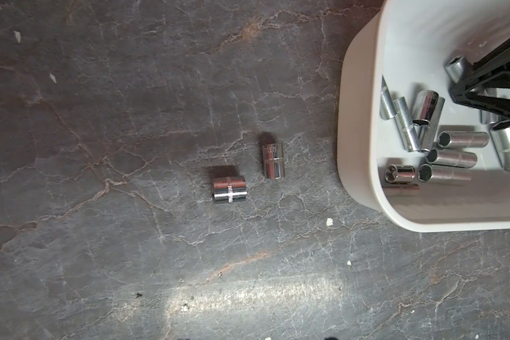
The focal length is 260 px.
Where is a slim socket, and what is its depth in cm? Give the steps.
Position in the image: (408, 132)
Edge pixels: (397, 98), (414, 151)
Apparent size = √((414 − 397)² + (151 − 98)²) = 56 px
Physical size ≈ 4.8 cm
Depth = focal length × physical size ÷ apparent size = 260 × 4.8 ÷ 56 = 22.3 cm
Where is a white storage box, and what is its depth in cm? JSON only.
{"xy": [449, 14], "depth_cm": 21.1}
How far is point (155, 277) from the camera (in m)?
0.209
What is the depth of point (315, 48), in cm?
21.9
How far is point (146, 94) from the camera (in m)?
0.193
